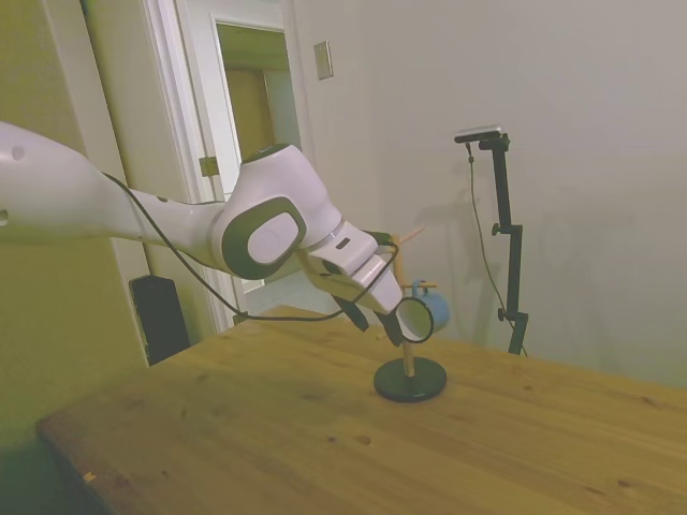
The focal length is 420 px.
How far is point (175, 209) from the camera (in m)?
0.555
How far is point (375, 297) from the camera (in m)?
0.552
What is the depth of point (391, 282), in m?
0.562
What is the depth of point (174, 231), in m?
0.556
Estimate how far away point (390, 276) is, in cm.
56.1
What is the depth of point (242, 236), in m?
0.483
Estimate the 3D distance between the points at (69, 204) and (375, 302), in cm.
35.6
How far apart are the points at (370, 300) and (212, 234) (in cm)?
22.4
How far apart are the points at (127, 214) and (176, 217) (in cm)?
6.2
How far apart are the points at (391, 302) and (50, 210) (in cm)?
38.8
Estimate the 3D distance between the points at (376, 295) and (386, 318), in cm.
8.4
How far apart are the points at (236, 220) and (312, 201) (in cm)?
10.4
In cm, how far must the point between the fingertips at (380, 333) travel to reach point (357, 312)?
5.2
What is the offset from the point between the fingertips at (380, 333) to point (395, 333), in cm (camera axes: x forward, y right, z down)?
-5.1, 1.8, -0.9
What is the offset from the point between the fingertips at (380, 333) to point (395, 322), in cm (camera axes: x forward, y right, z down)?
-5.8, 1.8, -2.7
